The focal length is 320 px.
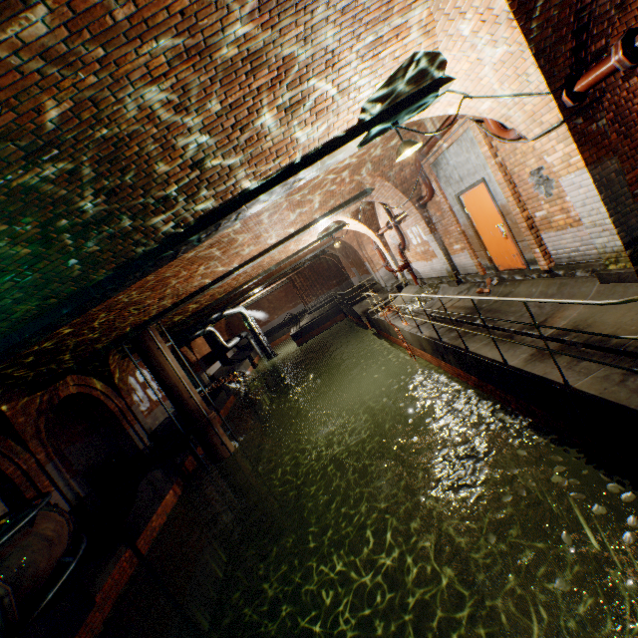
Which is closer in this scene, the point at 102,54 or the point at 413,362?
the point at 102,54

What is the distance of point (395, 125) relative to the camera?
4852 mm

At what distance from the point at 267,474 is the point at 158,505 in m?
8.00

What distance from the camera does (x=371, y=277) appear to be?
21578 mm

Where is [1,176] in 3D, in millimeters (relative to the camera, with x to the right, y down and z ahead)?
(-2451, -1097, 2463)

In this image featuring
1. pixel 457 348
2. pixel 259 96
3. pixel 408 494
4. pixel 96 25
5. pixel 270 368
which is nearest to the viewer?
pixel 96 25

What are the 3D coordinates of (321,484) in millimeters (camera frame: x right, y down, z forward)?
(115, 7691, 14781)

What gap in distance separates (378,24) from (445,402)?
1059 cm

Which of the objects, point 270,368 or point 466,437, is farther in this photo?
point 270,368

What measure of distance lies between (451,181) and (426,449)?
9638 millimetres

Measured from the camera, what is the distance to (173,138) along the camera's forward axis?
10.2 feet

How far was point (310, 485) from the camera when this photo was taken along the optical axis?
15086mm

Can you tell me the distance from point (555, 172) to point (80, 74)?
6.03 metres

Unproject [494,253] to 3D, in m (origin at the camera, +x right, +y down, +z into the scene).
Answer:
(4.28, -1.59, 7.75)

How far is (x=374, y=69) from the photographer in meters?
3.76

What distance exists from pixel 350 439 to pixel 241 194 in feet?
50.2

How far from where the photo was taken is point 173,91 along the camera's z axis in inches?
103

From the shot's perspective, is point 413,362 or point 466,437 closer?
point 466,437

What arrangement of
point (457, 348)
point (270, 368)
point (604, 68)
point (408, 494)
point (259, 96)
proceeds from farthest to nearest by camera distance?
point (270, 368), point (408, 494), point (457, 348), point (604, 68), point (259, 96)

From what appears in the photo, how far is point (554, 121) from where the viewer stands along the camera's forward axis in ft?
14.7

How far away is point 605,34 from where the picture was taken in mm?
4078

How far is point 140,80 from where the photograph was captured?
236 cm

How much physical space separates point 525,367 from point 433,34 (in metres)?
4.71
